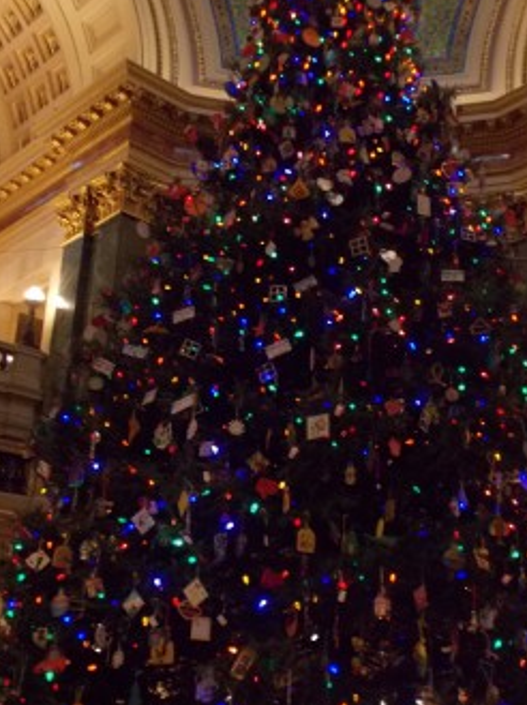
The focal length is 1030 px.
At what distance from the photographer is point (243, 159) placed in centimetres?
697

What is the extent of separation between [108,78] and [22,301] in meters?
4.28

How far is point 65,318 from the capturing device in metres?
16.2

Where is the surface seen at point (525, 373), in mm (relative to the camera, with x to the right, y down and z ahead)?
(1605, 131, 6234)

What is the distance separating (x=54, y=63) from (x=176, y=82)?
124 inches

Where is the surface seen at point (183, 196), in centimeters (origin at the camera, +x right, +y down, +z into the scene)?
(-54, -106, 707)

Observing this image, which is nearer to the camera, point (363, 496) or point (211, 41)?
point (363, 496)

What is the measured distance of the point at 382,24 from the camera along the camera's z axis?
7316 millimetres

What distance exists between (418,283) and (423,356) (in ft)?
1.71

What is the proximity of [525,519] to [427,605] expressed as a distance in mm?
765

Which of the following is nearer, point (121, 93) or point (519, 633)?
point (519, 633)

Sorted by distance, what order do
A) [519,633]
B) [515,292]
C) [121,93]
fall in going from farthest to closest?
[121,93]
[515,292]
[519,633]

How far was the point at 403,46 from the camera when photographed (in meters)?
7.34

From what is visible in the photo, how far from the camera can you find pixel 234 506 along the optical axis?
18.8 ft

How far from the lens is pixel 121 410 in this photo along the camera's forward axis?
6.43 m

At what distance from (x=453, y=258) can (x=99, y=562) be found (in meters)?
2.87

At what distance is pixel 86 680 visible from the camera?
5.63m

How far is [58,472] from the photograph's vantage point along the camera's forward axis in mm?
6239

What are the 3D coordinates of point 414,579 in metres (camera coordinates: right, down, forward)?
(0.83, 1.24, 5.62)

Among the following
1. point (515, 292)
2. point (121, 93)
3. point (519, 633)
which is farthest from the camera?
point (121, 93)

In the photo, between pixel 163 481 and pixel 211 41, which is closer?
pixel 163 481

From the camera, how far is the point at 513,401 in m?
6.05

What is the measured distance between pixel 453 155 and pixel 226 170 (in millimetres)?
1544
